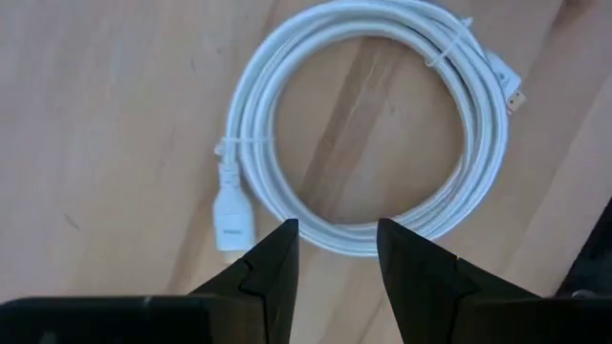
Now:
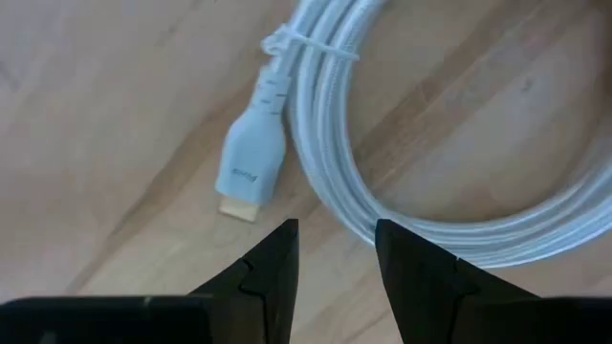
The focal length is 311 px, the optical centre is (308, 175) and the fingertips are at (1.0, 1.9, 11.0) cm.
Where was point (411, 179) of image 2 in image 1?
[348, 196]
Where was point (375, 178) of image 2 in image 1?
[323, 206]
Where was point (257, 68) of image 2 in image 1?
[216, 165]
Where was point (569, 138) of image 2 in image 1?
[439, 131]
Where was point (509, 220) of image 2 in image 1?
[431, 198]
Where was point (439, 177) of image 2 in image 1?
[366, 187]
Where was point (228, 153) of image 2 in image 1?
[218, 221]
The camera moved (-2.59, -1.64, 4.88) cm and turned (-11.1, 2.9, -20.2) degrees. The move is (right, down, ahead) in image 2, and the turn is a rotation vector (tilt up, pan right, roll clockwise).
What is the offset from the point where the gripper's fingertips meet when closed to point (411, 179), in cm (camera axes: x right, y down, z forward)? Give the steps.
Same point in image 1: (348, 196)
Lens distortion: small
Without the rotation = (348, 196) rotated by (11.1, -2.9, 20.2) degrees = (333, 147)
Shift in x = 333 − 411 = -78 px
Pixels from centre = 333 − 308 = 25 px
Depth = (focal length × move right − pixels from centre × move ahead) / shift = (311 × (-2.59) − 25 × 4.88) / (-78) = (-805.49 − 122) / (-78) = -927.49 / (-78) = 11.9 cm
Right of the camera = (x − centre x) × depth / focal length = (411 − 308) × 11.9 / 311 = 3.9 cm
Down from the camera = (y − centre y) × depth / focal length = (179 − 175) × 11.9 / 311 = 0.2 cm
From the fingertips = (right, down, depth) − fingertips = (3.9, 0.2, 11.9) − (1.0, 1.9, 11.0) = (2.9, -1.7, 0.9) cm
Between the fingers? maybe
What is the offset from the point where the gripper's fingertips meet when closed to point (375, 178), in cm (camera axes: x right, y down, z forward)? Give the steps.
Same point in image 1: (323, 206)
Lens distortion: small
Without the rotation = (323, 206) rotated by (11.1, -2.9, 20.2) degrees = (306, 147)
Shift in x = 306 − 375 = -69 px
Pixels from centre = 306 − 308 = -2 px
Depth = (focal length × move right − pixels from centre × move ahead) / shift = (311 × (-2.59) − (-2) × 4.88) / (-69) = (-805.49 − (-9.76)) / (-69) = -795.73 / (-69) = 11.5 cm
Right of the camera = (x − centre x) × depth / focal length = (375 − 308) × 11.5 / 311 = 2.5 cm
Down from the camera = (y − centre y) × depth / focal length = (178 − 175) × 11.5 / 311 = 0.1 cm
From the fingertips = (right, down, depth) − fingertips = (2.5, 0.1, 11.5) − (1.0, 1.9, 11.0) = (1.5, -1.8, 0.5) cm
Between the fingers? maybe
